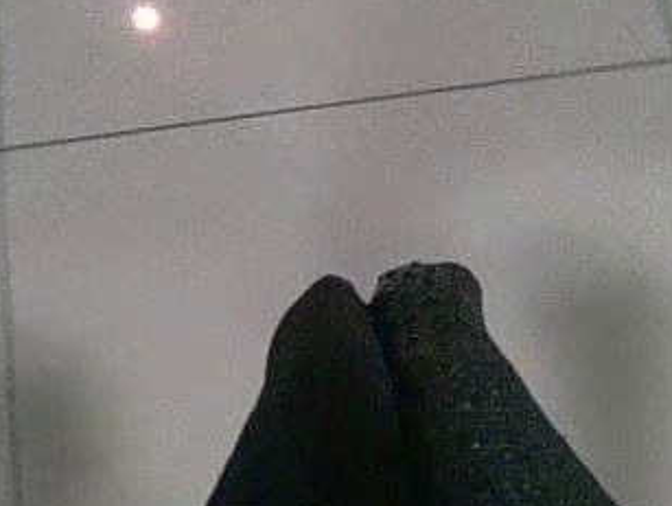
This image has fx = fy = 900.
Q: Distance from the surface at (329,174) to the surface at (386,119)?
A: About 6.6 cm.
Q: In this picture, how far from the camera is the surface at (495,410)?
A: About 7.0 cm.
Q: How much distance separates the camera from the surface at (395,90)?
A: About 73.0 cm.
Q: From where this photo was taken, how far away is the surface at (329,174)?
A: About 70.8 cm.
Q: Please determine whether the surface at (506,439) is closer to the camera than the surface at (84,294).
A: Yes.
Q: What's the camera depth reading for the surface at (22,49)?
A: About 73.5 cm.
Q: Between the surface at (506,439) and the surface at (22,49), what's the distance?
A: About 74.5 cm.
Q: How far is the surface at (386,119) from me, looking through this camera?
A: About 72.2 cm.
